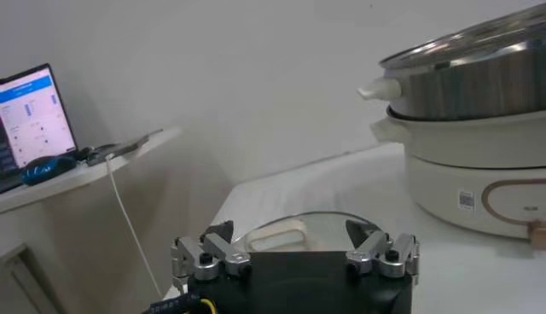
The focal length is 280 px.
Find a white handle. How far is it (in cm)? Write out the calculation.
Pixel: (384, 90)
Opposite edges: (358, 89), (401, 89)
Apparent size = 401 − 358 = 43 px
Physical size ≈ 5.9 cm
Depth = focal length × physical size / apparent size = 280 × 5.9 / 43 = 38.4 cm
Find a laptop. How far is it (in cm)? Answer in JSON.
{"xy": [37, 136], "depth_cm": 72.0}
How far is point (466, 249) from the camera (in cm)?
31.7
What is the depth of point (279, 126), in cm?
74.3
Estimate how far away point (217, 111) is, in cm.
75.1
